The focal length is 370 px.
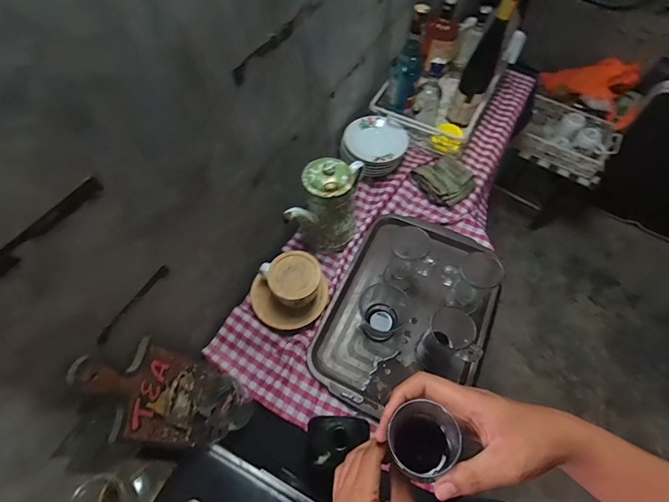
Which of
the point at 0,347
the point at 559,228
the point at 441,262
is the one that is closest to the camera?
the point at 0,347

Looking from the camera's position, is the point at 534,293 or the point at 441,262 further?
the point at 534,293

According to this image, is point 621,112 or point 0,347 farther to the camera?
point 621,112

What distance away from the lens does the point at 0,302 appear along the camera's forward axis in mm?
333

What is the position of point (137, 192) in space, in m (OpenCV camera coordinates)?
(-0.225, -0.067, 0.418)

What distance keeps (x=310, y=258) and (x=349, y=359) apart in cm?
21.1

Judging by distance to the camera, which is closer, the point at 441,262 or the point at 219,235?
the point at 219,235

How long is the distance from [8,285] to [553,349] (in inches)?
65.64

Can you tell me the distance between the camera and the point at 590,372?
1421 millimetres

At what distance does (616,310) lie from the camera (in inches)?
60.43

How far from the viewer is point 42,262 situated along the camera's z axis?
36.0 centimetres

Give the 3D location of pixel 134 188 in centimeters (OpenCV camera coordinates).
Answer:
(-22.5, -7.0, 41.1)

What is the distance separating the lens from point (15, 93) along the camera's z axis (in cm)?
27.6

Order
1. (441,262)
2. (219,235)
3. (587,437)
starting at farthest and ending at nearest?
1. (441,262)
2. (219,235)
3. (587,437)

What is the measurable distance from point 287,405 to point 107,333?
0.335 m

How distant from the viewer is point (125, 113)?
357mm

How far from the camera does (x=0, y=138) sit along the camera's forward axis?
28.3cm

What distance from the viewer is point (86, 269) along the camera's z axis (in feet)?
1.341

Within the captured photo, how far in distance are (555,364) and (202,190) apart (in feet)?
4.873

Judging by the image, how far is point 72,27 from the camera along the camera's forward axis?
0.287 meters

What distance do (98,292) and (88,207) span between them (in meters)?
0.114

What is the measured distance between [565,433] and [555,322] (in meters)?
1.427

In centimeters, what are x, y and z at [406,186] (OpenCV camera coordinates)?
(17.7, -15.7, 89.6)
